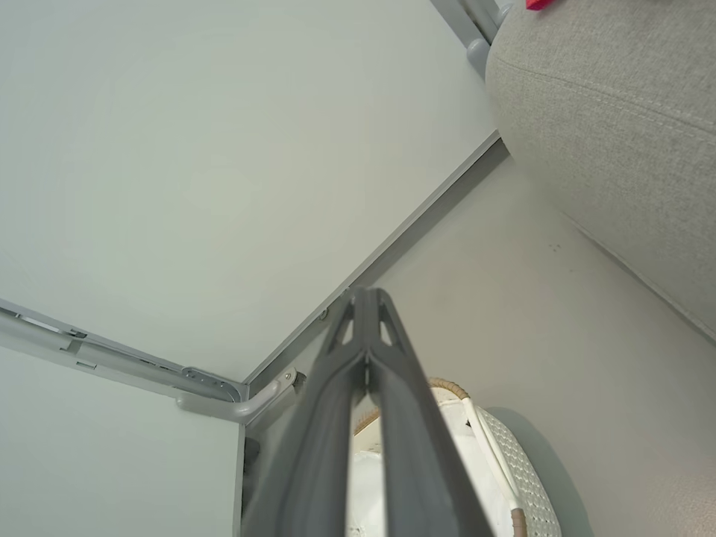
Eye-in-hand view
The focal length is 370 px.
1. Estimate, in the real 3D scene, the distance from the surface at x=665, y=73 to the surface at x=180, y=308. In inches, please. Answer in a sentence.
The straight-line distance between the surface at x=665, y=73 and the surface at x=180, y=308 is 34.8 inches.
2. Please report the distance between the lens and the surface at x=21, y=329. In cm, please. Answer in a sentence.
The surface at x=21, y=329 is at a depth of 70.6 centimeters.
